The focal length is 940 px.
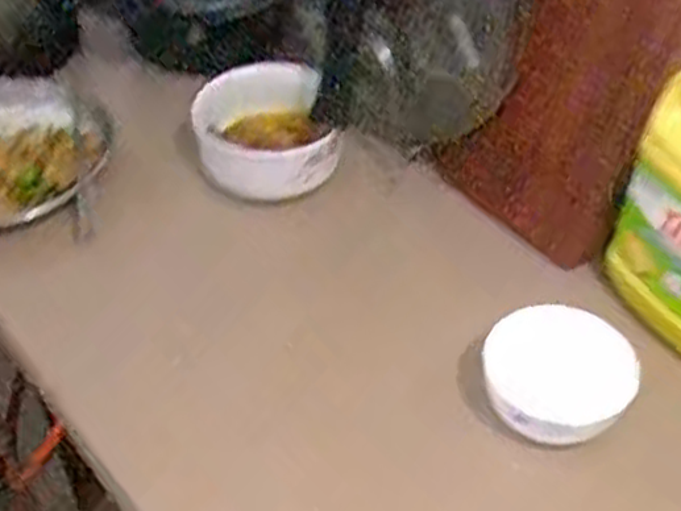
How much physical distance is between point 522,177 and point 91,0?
1.781ft

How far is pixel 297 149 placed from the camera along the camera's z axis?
2.858 ft

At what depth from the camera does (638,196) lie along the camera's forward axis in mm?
738

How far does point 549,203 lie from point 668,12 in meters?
0.18

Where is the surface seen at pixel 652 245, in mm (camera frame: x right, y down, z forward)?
(243, -8, 737)

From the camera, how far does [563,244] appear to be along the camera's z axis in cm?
81.2

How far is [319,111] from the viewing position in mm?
893

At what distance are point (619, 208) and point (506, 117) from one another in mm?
127

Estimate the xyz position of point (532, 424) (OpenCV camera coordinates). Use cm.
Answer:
(14.1, 12.4, 69.3)

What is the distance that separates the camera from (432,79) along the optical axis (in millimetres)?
847

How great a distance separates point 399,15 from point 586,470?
1.405ft

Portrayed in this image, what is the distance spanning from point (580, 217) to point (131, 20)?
0.61 meters

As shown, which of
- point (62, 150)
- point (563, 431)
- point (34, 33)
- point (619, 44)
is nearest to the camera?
point (563, 431)

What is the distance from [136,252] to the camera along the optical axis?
0.91 metres

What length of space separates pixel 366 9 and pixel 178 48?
11.46 inches

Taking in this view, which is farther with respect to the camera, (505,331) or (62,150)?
(62,150)

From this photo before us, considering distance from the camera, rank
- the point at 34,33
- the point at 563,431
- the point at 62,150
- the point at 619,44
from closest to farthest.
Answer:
1. the point at 563,431
2. the point at 619,44
3. the point at 62,150
4. the point at 34,33

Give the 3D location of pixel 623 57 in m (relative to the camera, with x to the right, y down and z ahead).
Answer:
(0.229, -0.161, 0.765)

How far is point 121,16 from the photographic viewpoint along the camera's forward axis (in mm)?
1108

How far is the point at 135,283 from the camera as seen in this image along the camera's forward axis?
0.91 metres

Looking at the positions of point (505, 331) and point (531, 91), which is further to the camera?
point (531, 91)

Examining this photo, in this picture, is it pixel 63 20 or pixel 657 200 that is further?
pixel 63 20

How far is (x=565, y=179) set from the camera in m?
0.80
